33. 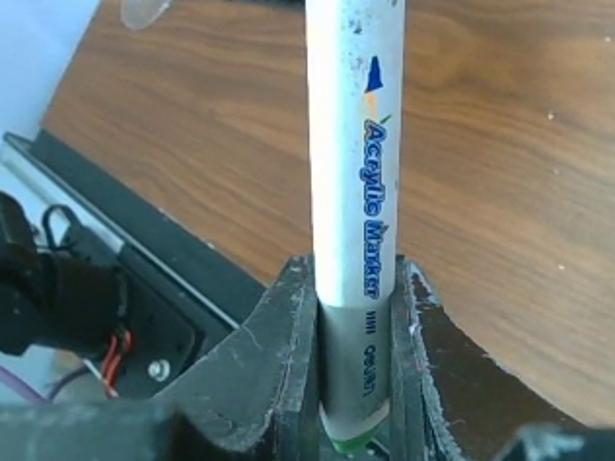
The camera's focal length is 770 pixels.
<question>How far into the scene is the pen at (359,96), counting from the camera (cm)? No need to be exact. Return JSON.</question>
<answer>{"estimate_cm": 10}</answer>
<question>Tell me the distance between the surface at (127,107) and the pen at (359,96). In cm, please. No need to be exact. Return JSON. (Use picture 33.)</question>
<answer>{"estimate_cm": 58}</answer>
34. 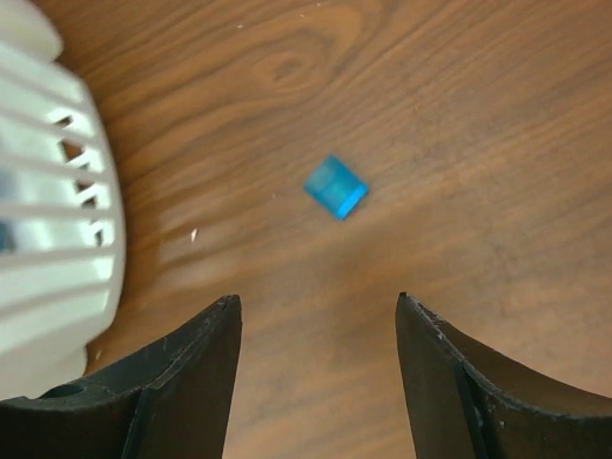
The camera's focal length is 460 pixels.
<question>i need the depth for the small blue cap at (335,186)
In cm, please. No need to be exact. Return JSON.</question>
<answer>{"estimate_cm": 27}</answer>
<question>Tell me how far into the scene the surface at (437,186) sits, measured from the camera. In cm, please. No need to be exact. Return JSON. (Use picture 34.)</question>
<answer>{"estimate_cm": 27}</answer>
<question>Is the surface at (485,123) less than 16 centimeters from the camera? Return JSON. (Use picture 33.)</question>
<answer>{"estimate": false}</answer>
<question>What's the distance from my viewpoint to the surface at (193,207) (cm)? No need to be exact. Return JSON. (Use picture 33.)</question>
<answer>{"estimate_cm": 55}</answer>
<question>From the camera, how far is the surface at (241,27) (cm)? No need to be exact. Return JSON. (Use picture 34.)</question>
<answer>{"estimate_cm": 29}</answer>
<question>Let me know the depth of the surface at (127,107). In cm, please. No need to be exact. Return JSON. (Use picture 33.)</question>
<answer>{"estimate_cm": 65}</answer>
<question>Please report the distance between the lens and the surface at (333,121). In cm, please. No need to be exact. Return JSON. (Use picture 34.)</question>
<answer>{"estimate_cm": 28}</answer>
